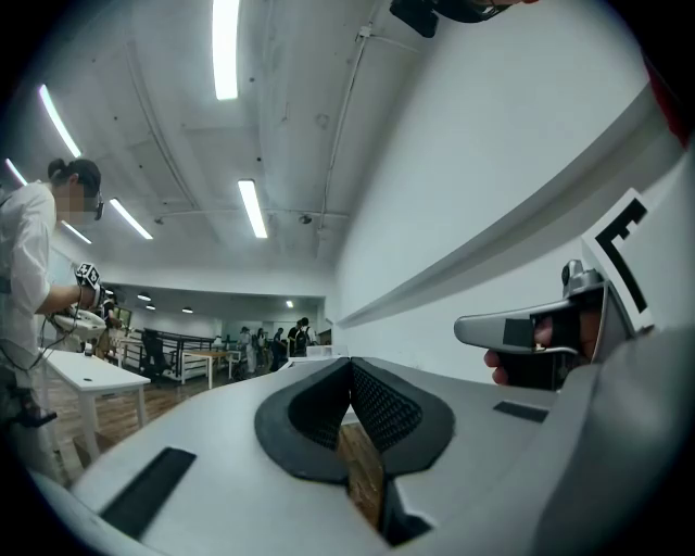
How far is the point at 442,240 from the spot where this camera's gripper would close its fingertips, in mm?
839

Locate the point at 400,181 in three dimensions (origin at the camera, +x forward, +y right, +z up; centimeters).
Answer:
(115.5, 39.9, 75.0)

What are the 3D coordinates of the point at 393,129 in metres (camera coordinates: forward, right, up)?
(1.211, 0.417, 1.392)

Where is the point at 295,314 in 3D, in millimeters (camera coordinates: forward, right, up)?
(5532, -1876, -1312)

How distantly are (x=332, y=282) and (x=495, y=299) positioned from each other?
344.1 centimetres

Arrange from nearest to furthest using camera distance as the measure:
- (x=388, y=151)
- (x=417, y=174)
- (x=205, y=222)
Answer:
(x=417, y=174)
(x=388, y=151)
(x=205, y=222)

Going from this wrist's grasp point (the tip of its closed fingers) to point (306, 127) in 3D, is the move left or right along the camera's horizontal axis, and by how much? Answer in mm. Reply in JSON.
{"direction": "left", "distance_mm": 496}

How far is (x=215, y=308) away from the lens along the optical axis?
4.81 m

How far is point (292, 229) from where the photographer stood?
10.176 feet

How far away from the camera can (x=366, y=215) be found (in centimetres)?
187.1

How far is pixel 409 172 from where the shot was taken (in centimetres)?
102.9

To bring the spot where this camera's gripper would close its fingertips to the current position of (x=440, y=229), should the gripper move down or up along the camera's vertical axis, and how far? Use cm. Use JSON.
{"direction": "up", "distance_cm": 30.3}

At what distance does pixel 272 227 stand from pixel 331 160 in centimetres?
188.9

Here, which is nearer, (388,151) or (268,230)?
(388,151)

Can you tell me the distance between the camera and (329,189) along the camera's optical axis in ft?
7.21

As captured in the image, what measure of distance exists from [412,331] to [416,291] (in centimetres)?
32.2

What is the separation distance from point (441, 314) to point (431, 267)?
313mm

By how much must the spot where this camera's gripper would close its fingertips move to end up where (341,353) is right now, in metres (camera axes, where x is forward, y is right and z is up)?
(2.769, -0.153, -1.367)

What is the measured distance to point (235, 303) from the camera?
5.09 metres

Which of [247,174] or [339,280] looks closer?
[247,174]

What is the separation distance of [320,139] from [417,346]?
2394 mm

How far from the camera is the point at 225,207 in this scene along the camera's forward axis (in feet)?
8.21

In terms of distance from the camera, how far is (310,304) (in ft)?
18.96

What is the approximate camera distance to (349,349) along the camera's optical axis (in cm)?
295.1

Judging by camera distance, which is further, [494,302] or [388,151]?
[388,151]

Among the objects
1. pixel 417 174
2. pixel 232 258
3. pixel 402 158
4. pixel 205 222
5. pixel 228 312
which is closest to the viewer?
pixel 417 174

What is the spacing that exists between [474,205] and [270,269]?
3.84m
